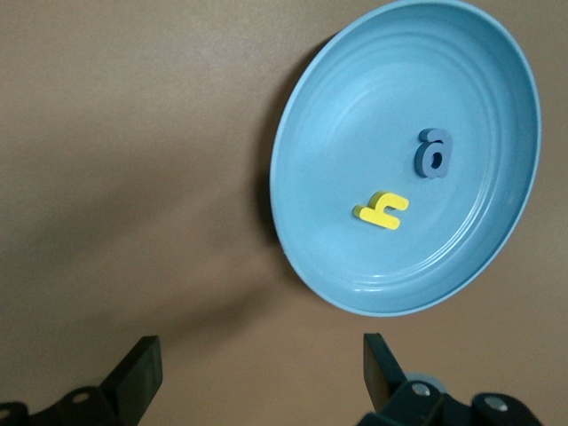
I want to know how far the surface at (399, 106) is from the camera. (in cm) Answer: 22 centimeters
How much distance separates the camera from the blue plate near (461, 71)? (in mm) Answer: 220 millimeters
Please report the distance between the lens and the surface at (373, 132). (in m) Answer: 0.22 meters
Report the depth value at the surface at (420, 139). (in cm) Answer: 23 centimeters
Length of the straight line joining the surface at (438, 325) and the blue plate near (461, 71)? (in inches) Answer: 8 inches
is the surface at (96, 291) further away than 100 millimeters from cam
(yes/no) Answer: Yes
